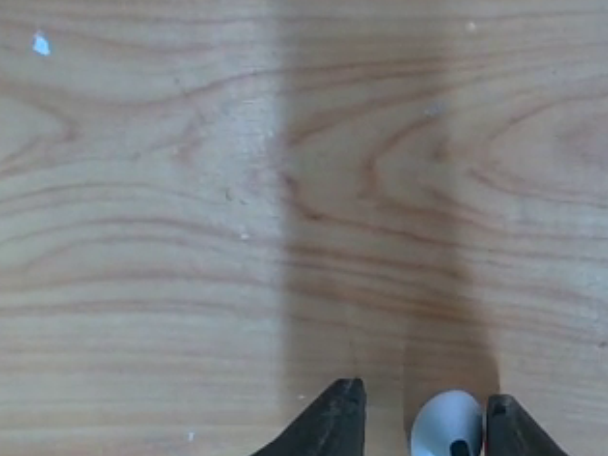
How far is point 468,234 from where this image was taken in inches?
5.37

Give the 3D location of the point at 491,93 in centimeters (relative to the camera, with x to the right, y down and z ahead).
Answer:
(3.2, -2.3, 12.8)

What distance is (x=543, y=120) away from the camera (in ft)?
0.420

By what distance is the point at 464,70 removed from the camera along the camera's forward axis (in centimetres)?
12.7

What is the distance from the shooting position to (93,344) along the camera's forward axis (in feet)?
0.507

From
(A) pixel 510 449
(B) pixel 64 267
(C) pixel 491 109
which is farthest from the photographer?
(B) pixel 64 267

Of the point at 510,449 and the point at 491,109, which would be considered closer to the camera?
the point at 510,449

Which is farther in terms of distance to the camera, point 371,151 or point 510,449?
point 371,151

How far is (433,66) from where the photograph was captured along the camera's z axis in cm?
12.8

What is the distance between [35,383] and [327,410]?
0.067 m

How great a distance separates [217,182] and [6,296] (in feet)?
0.158

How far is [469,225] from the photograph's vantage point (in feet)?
0.445

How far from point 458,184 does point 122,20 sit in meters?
0.062

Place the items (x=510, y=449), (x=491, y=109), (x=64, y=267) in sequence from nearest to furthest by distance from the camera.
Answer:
(x=510, y=449)
(x=491, y=109)
(x=64, y=267)

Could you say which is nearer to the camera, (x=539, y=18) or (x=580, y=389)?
(x=539, y=18)

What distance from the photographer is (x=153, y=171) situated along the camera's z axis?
14.1cm

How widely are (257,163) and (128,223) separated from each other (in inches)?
1.06

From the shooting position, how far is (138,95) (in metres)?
0.137

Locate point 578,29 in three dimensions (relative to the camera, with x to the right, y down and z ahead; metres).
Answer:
(0.045, -0.033, 0.122)

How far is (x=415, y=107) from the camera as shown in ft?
0.428

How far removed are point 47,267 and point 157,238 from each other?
0.073 ft

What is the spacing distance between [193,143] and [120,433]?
0.065 m

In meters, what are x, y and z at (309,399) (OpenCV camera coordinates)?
(0.001, 0.035, 0.152)
